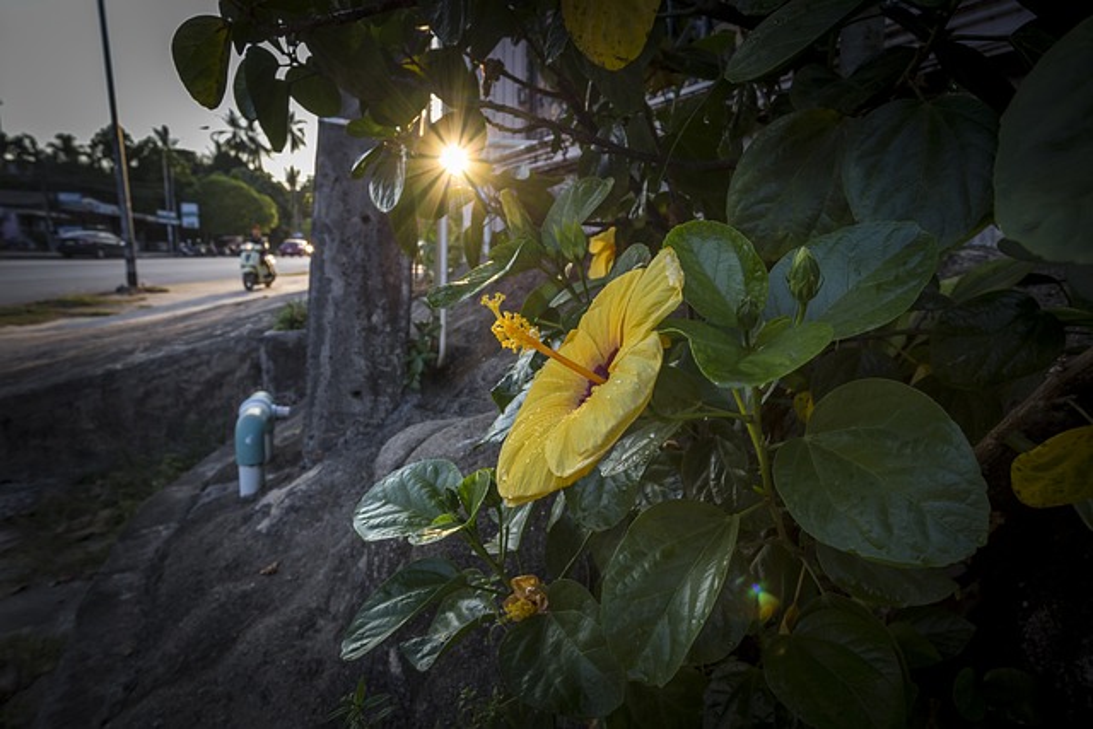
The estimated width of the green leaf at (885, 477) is 8.6 centimeters.
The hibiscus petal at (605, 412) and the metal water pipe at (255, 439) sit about 187.8 centimeters from each other.
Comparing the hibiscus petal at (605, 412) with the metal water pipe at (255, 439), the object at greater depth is the metal water pipe.
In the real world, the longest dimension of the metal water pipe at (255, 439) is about 29.8 centimeters.
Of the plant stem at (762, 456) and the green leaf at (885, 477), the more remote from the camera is the plant stem.
